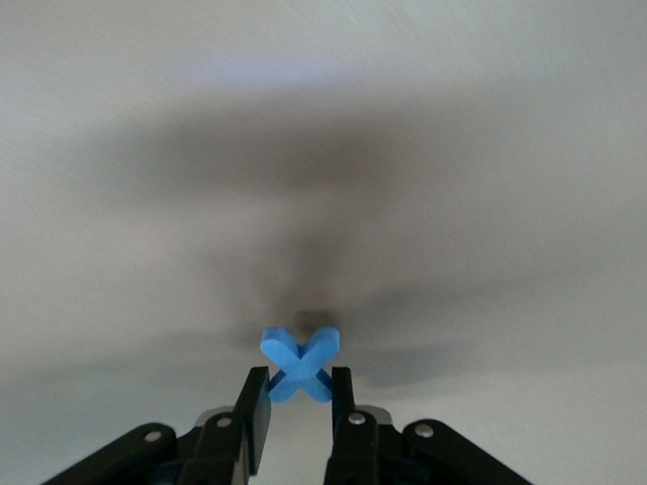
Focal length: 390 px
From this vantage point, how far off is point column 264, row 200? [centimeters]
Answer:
13.6 centimeters
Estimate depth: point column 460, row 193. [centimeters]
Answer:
13.0 centimeters
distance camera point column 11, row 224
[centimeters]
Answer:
14.8 centimeters
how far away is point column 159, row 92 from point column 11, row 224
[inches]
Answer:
3.2 inches
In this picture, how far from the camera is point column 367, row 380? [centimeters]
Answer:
16.6 centimeters
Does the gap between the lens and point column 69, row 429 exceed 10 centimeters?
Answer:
yes
